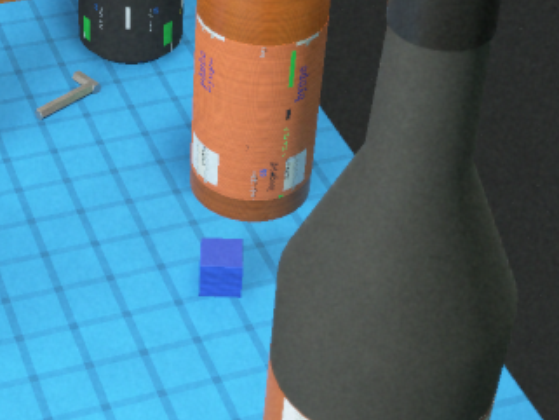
Looking at the bottle near <390, 323> and the spot at <241, 75>, the camera sits closer to the bottle near <390, 323>.
In camera coordinates, the spot at <434, 384> has a depth of 42.4 cm.
The camera is separated from the spot at <246, 178> by 72.8 cm.
